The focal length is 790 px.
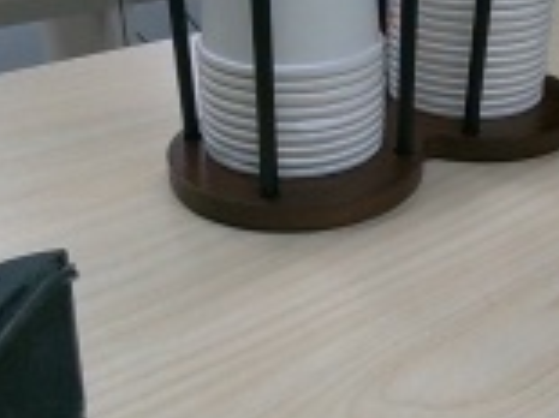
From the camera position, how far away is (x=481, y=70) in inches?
12.62

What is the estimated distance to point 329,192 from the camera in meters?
0.29

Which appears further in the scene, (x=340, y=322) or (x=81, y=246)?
(x=81, y=246)

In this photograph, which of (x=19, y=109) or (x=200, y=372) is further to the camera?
(x=19, y=109)

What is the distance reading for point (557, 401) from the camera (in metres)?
0.21

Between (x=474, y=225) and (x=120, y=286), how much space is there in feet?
0.42

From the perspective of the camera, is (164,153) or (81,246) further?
(164,153)

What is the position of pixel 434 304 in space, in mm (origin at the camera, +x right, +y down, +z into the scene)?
(50, 31, 248)

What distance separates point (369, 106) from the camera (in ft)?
0.99

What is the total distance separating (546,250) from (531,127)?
85 millimetres

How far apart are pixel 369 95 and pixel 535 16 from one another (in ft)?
0.30

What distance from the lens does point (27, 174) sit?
13.44 inches

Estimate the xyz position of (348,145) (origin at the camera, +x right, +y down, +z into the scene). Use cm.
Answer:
(2.7, -2.4, 30.2)

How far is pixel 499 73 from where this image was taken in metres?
0.34

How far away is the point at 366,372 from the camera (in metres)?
0.22

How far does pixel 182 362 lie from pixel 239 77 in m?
0.11

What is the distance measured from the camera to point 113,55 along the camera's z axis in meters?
0.48

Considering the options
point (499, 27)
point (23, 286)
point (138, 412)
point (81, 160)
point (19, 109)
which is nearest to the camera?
point (23, 286)

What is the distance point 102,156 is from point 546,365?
0.21 metres

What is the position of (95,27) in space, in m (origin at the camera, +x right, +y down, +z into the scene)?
(-0.392, -0.394, 1.748)

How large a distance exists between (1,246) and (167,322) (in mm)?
80

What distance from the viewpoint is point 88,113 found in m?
0.40

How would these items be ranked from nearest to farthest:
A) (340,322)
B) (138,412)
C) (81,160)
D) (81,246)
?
1. (138,412)
2. (340,322)
3. (81,246)
4. (81,160)
